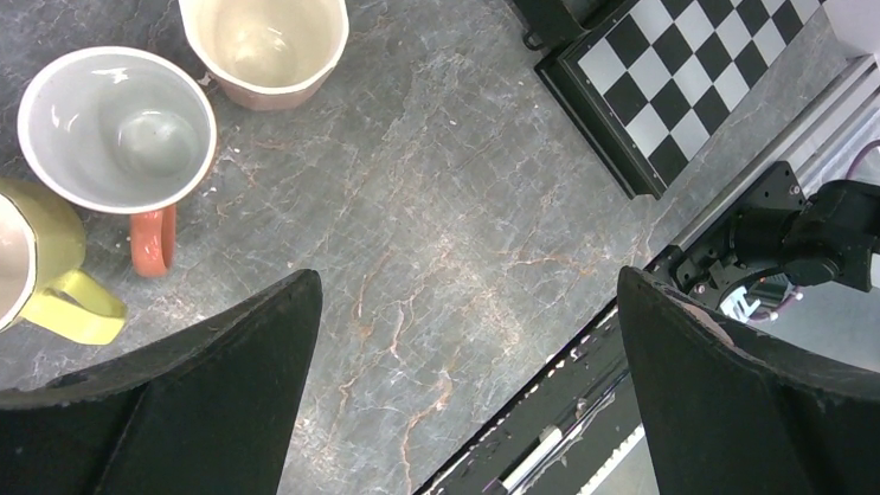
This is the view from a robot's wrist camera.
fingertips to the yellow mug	214 mm
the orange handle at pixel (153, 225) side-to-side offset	left: 169 mm
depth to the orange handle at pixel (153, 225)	272 mm
